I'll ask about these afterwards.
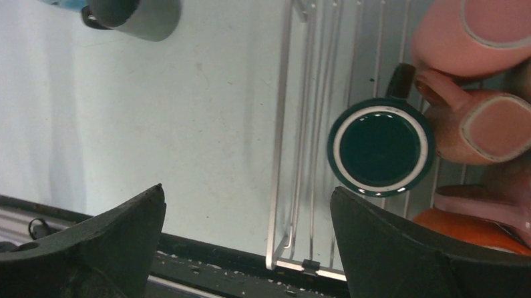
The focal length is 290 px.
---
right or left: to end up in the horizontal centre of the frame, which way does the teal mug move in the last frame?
left

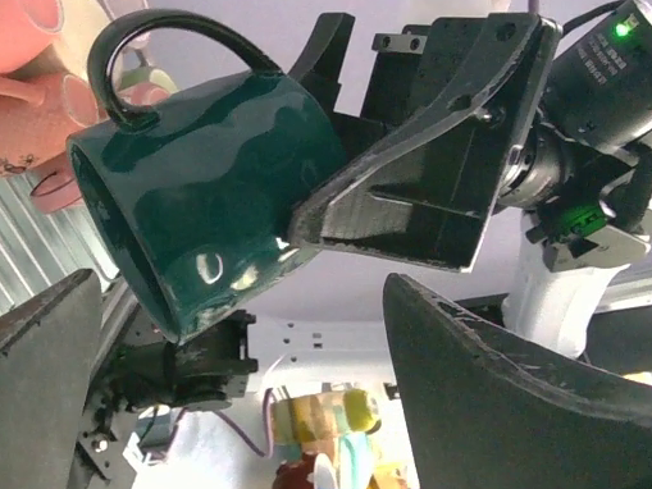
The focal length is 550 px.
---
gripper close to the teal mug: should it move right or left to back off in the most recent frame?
right

